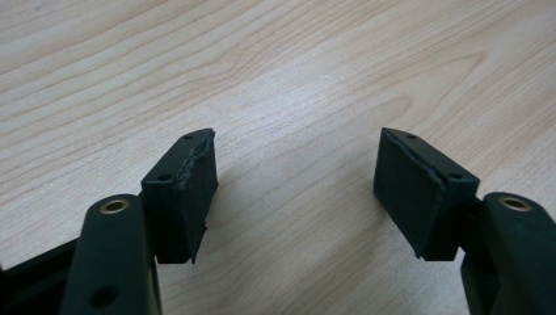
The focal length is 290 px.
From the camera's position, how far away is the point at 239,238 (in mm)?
99

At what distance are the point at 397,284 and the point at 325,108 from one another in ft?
0.24

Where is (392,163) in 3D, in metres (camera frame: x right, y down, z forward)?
(0.035, 0.002, 0.087)

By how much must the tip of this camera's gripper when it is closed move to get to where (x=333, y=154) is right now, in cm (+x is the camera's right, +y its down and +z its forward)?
(1.2, -0.3, 0.2)

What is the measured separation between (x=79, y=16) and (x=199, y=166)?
12.8cm

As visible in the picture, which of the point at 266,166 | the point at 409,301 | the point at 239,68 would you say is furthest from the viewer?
the point at 239,68

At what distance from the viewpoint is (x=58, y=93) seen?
0.12 metres

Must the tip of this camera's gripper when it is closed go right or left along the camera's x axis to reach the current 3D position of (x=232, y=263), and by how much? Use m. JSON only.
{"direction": "left", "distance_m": 0.025}

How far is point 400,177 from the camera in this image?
8.3 centimetres

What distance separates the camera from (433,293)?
0.09 m

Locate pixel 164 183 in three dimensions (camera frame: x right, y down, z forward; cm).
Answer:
(-2.6, 0.6, 6.6)

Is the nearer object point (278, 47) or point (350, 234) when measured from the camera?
point (350, 234)

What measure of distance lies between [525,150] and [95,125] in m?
0.18

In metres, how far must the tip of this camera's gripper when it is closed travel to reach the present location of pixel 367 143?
0.03

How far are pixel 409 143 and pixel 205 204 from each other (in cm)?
6.3

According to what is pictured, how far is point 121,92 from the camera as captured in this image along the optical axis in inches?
4.94

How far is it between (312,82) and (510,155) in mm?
87

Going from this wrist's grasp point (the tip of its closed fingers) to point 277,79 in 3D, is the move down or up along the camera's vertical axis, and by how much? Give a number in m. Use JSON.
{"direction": "up", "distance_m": 0.038}

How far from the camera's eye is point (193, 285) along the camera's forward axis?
9.3 cm

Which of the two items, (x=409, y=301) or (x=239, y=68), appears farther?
(x=239, y=68)

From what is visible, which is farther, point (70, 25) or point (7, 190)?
point (70, 25)

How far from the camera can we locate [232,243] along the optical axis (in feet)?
0.32

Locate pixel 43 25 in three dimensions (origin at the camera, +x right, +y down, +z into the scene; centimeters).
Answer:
(-11.9, -6.7, 14.3)

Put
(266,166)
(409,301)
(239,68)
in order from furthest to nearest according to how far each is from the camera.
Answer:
(239,68) → (266,166) → (409,301)

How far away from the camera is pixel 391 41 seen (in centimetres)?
14.1

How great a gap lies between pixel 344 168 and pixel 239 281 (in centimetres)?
5.6

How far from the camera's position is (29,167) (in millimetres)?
110
